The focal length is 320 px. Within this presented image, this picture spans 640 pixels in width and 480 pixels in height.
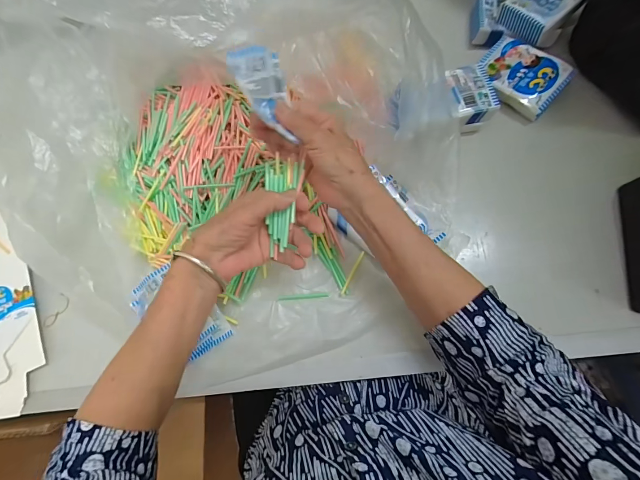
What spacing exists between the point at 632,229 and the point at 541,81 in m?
0.207

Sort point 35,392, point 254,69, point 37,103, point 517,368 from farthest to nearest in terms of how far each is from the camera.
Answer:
point 35,392
point 37,103
point 254,69
point 517,368

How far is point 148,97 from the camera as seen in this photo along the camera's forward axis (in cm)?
43.9

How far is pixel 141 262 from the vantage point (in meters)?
0.415

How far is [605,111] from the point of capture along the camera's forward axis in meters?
0.440

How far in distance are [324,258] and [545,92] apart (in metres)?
0.349

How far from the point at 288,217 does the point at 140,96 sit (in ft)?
0.941

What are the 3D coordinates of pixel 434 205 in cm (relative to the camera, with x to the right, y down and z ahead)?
(14.3, -4.4, 40.3)

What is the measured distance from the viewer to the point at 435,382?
417mm

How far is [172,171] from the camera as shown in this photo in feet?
1.368

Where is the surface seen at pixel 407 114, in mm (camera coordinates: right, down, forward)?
(98, -141, 357)

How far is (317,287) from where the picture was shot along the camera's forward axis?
401mm

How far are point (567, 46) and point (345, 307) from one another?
0.476 meters

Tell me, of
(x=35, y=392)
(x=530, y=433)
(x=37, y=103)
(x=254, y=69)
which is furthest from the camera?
(x=35, y=392)

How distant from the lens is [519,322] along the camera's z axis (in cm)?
28.0

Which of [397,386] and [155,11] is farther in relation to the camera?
[397,386]

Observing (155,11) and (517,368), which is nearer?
(517,368)

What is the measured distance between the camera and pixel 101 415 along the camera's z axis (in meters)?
0.257

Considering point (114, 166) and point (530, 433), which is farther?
point (114, 166)

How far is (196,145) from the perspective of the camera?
0.419 metres

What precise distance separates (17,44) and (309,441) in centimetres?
53.2

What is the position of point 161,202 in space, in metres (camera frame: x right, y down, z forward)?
(-0.213, -0.049, 0.419)

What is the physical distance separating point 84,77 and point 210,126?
15.4 cm
